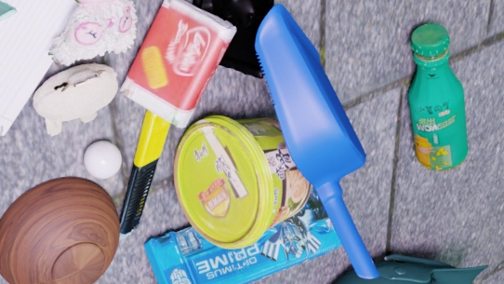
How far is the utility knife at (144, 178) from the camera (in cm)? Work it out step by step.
Edge pixels: (158, 116), (122, 235)
Physical span parallel to the image plane ≈ 13.8 cm
Span in pixels = √((158 − 122)² + (235 − 116)²) = 124 px
Focal length ≈ 850 px
Distance from the camera = focal length × physical span ÷ span in pixels = 850 × 13.8 ÷ 124 = 94.6 cm
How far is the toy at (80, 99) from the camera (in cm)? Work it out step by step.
Edge pixels: (37, 112), (116, 73)
Physical span parallel to the image plane ≈ 8.6 cm
Span in pixels = √((116 − 37)² + (112 − 73)²) = 88 px
Distance from the camera = focal length × physical span ÷ span in pixels = 850 × 8.6 ÷ 88 = 83.1 cm
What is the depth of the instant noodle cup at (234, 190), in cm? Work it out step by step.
Edge pixels: (174, 185), (311, 185)
Physical span parallel to the image plane ≈ 15.1 cm
Span in pixels = 311 − 174 = 137 px
Distance from the camera = focal length × physical span ÷ span in pixels = 850 × 15.1 ÷ 137 = 93.7 cm
